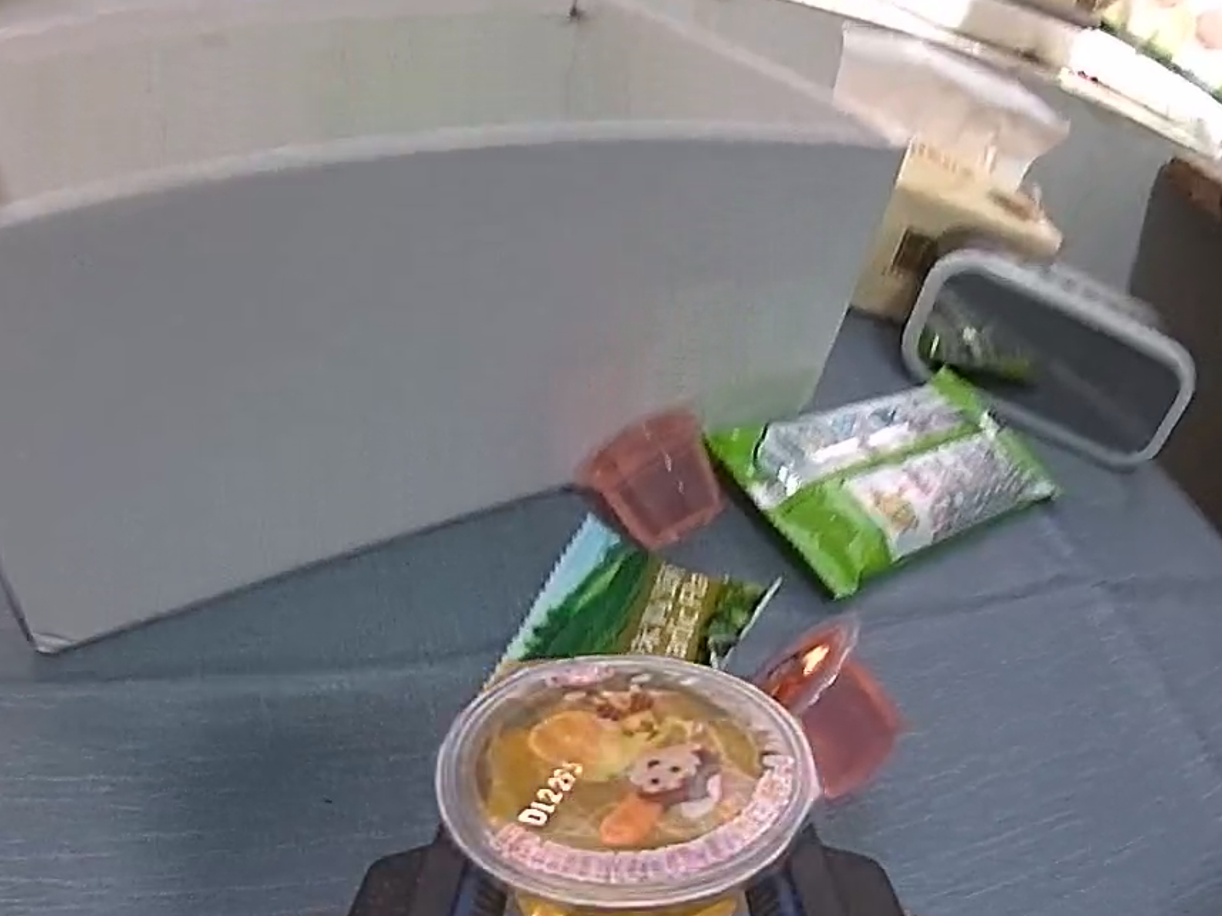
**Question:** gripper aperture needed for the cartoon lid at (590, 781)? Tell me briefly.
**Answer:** That'd be about 4.6 centimetres.

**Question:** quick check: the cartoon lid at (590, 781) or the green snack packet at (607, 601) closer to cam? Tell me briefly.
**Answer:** I'd say the cartoon lid.

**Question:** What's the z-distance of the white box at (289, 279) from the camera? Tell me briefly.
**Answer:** Estimated at 17.0 centimetres.

